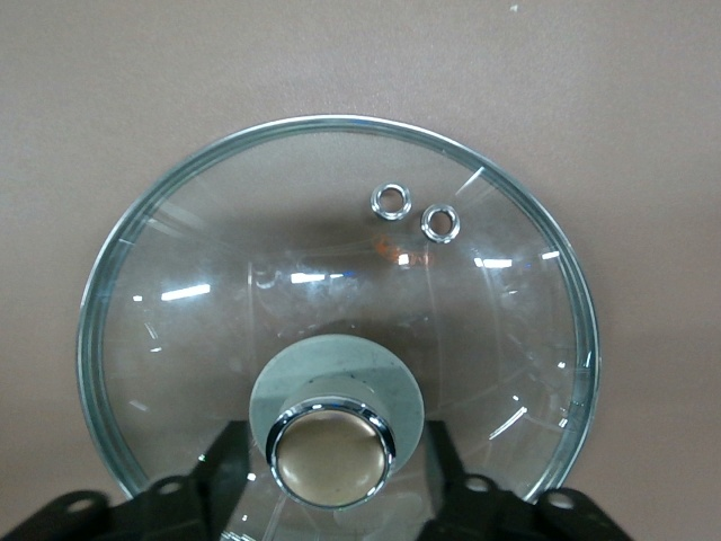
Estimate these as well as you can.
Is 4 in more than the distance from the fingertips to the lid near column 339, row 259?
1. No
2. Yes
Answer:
2
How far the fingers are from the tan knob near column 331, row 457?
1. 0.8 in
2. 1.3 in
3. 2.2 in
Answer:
1
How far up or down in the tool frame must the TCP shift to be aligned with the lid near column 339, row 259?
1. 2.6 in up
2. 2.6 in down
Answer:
1
